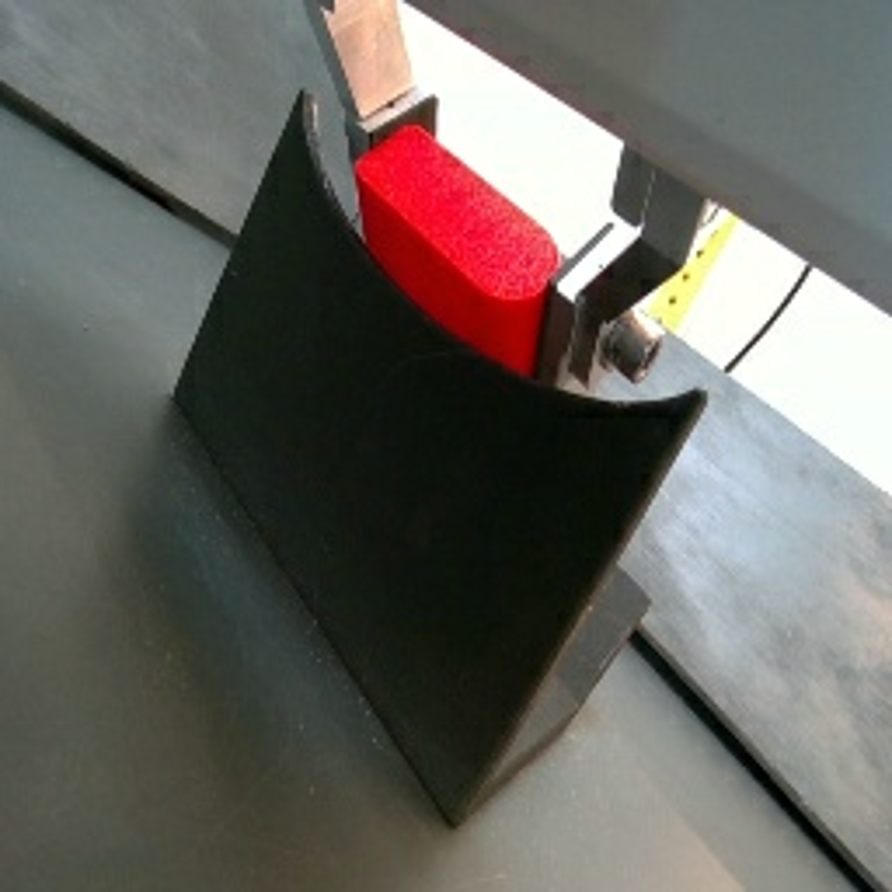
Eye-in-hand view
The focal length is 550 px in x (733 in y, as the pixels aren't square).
(1) Along its longest axis, how long is the small bright red plastic block?
(1) 8.2 cm (2) 3.2 cm (3) 5.1 cm
Solution: (3) 5.1 cm
(2) How far away does the small bright red plastic block sit from the point where this was shot?
(1) 7.1 cm (2) 17.9 cm (3) 11.3 cm (4) 28.4 cm
Solution: (3) 11.3 cm
